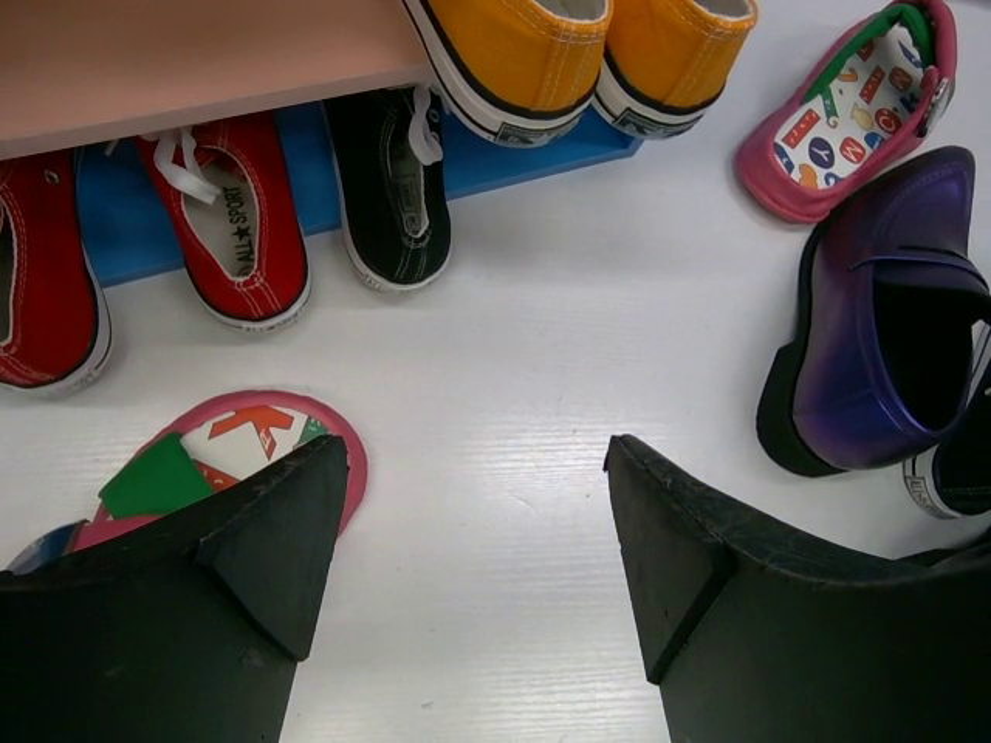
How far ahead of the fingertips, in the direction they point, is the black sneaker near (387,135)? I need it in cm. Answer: approximately 23.2 centimeters
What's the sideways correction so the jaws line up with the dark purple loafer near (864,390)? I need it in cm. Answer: right: 22.1 centimeters
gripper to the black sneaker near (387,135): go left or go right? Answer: left
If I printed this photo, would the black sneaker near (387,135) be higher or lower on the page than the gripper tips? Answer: higher
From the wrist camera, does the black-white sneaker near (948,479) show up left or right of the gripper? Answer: right
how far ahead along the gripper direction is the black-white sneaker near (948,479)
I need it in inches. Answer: approximately 5.0 inches
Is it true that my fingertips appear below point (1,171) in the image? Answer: yes
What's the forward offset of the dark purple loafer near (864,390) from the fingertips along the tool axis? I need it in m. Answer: approximately 0.135 meters
